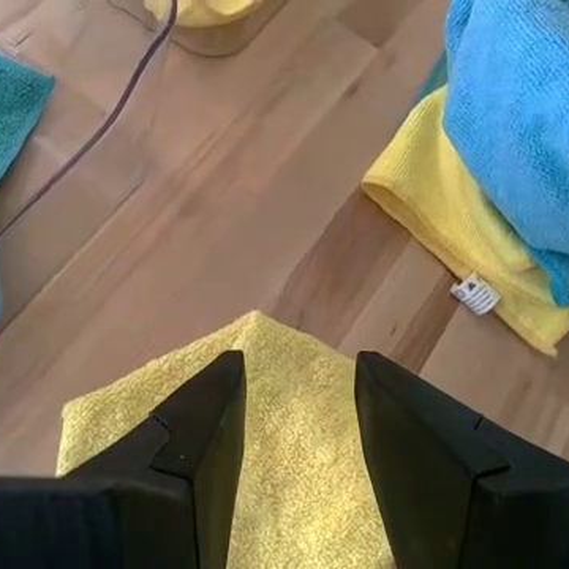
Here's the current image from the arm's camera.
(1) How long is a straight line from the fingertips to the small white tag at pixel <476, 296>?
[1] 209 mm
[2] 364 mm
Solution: 1
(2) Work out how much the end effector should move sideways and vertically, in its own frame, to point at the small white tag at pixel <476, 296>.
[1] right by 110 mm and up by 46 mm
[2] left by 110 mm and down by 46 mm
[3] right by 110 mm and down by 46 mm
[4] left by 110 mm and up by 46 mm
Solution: 3
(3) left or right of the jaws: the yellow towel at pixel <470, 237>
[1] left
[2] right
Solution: 2
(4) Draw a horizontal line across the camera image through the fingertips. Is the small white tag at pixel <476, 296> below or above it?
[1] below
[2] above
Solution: 2
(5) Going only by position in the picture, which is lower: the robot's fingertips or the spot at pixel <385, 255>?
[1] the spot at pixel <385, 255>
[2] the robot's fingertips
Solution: 2
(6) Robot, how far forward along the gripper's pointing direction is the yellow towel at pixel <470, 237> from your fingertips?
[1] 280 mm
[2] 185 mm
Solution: 2
